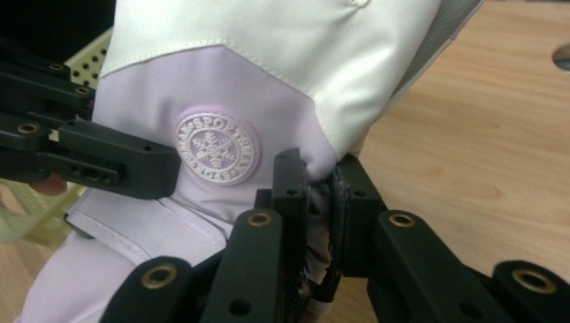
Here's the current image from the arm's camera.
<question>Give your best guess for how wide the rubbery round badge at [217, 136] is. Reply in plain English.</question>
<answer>The true width of the rubbery round badge at [217, 136] is 27 mm.</answer>
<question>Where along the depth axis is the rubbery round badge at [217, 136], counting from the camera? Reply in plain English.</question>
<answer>From where the picture was taken, the rubbery round badge at [217, 136] is about 95 mm away.</answer>
